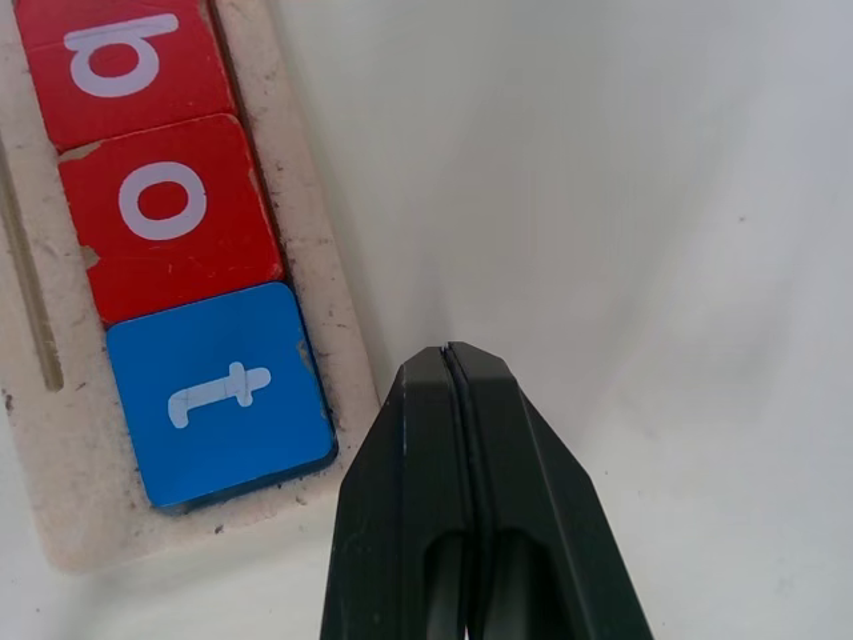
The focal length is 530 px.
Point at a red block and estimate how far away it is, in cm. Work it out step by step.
Pixel: (164, 200)
Edges: (79, 239), (259, 191)
Span in pixels = sqrt((259 - 79)^2 + (239 - 191)^2) = 186 px
Physical span: about 3.4 cm
Depth = focal length * physical span / span in pixels = 530 * 3.4 / 186 = 9.7 cm
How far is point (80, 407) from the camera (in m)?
0.093
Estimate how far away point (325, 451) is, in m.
0.092
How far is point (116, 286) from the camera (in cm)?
9.2
